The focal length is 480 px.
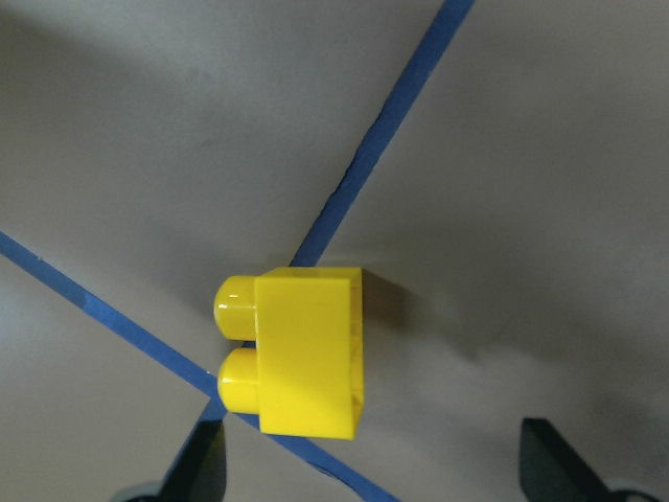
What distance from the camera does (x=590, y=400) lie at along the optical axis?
194mm

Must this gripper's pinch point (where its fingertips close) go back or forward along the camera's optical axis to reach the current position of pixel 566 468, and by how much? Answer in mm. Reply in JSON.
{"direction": "back", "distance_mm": 44}

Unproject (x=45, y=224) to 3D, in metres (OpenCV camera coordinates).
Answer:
(-0.139, -0.014, 0.231)

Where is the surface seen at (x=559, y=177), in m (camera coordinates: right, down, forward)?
(0.085, -0.029, 0.186)

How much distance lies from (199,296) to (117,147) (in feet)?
0.25

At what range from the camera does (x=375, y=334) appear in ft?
0.68

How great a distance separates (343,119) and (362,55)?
0.085 feet

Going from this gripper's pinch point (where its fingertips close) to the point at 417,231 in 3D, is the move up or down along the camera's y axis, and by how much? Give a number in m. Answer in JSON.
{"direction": "up", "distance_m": 0.066}

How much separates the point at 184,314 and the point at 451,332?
0.393 ft

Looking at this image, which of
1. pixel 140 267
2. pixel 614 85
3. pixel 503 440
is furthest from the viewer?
pixel 140 267

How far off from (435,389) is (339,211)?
86 millimetres

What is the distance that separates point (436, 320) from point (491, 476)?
72 millimetres

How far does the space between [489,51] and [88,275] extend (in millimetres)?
202

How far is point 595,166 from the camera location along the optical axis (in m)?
0.18

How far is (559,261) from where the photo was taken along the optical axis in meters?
0.19

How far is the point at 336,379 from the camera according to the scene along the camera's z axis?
0.578 feet

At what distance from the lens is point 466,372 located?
0.20 metres

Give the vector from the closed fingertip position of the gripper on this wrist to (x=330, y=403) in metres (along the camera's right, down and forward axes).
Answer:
(-0.015, -0.003, 0.016)

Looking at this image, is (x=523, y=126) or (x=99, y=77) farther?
(x=99, y=77)

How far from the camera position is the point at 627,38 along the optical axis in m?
0.18

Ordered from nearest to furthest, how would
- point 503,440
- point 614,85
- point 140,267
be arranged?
point 614,85, point 503,440, point 140,267

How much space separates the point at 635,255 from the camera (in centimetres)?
18.5

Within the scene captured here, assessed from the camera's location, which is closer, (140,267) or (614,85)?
(614,85)

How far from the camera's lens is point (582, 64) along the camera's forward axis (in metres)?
0.18

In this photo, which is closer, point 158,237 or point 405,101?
point 405,101

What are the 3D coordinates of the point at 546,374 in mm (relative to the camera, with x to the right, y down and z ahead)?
(85, 49, 196)

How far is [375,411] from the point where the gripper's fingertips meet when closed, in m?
0.05
